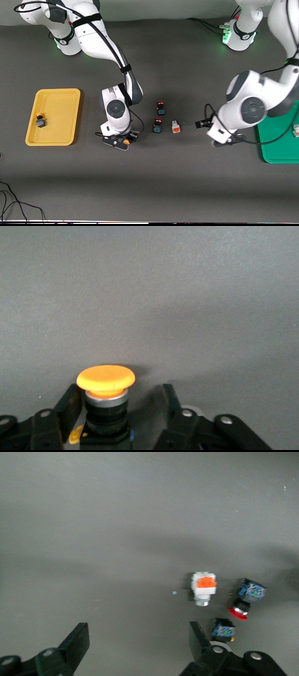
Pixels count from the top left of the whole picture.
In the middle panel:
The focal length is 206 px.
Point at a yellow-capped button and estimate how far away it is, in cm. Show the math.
Pixel: (105, 378)
Edge pixels: (76, 382), (134, 382)
Size in pixels = 134 - 76 = 58 px
Real size ≈ 3.9 cm
Depth = focal length · real size / size in pixels = 206 · 3.9 / 58 = 13.9 cm
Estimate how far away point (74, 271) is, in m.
0.156
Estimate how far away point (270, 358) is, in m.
0.160
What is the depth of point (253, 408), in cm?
16.1
